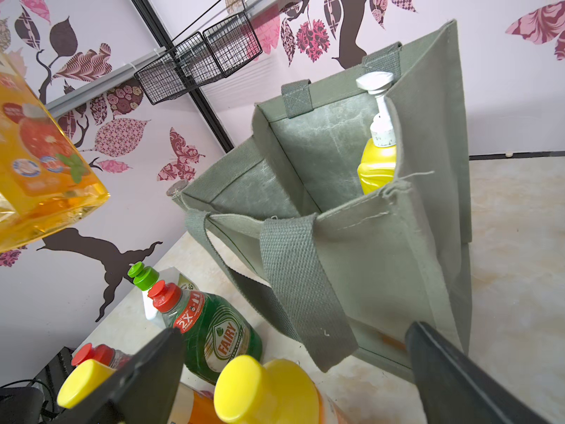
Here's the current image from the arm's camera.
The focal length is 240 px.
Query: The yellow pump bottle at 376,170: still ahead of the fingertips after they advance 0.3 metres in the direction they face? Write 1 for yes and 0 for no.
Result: 0
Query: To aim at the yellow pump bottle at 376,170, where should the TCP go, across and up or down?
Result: 0.084 metres right, then 0.005 metres up.
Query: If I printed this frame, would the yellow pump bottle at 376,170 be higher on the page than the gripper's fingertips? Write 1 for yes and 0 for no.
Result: 1.
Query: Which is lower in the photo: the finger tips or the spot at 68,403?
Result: The spot at 68,403.
